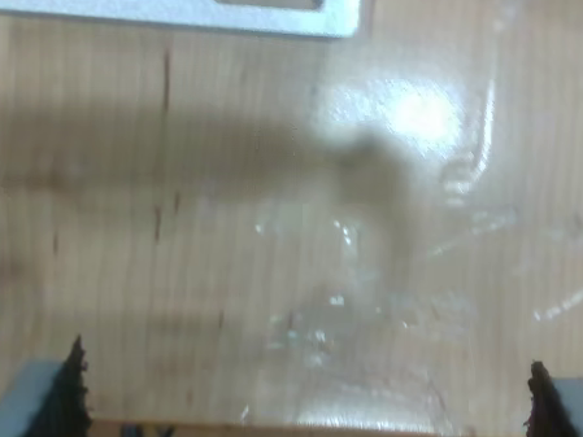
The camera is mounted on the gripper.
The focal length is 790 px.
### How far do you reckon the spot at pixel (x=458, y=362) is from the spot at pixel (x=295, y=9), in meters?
I get 0.114 meters.

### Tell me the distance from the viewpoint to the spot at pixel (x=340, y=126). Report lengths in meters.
0.226 meters from the camera.

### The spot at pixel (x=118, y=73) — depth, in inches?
The depth is 8.6 inches.

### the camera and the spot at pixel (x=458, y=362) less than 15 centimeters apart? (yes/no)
no

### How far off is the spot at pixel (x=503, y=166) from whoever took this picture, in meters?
Somewhere near 0.232 meters.

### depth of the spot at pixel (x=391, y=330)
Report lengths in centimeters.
It's about 23.4 centimeters away.

